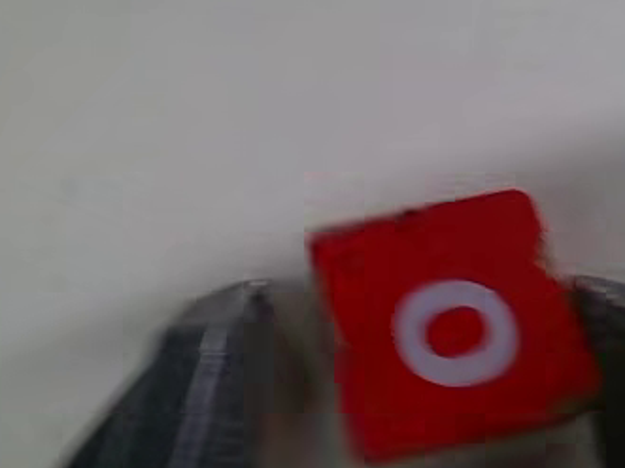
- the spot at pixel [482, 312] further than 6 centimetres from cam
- yes
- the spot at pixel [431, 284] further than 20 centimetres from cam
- no
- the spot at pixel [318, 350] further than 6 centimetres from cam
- yes
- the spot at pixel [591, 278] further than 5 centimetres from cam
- yes
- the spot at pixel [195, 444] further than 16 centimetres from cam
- no
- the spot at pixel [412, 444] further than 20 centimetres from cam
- no
